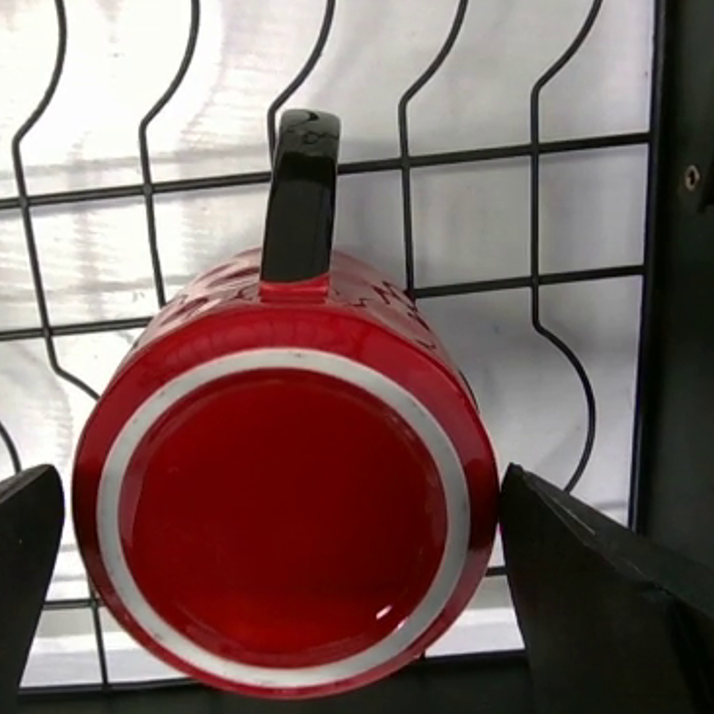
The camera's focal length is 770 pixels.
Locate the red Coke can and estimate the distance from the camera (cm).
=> I can't answer that: there isn't a red Coke can in the photo.
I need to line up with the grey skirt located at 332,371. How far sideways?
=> I don't see any grey skirt in this image.
